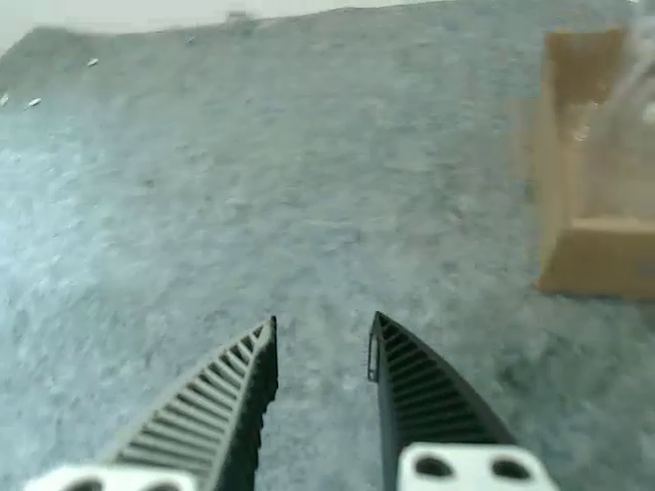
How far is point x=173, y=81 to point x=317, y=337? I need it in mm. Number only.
244

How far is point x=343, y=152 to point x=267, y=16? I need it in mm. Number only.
168

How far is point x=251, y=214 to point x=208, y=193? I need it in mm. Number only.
36

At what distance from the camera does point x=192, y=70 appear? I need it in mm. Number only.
360

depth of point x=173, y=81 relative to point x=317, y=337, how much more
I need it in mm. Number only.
129

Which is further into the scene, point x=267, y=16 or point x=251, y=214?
point x=267, y=16

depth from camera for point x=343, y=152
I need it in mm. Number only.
287

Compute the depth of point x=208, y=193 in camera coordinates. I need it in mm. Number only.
292

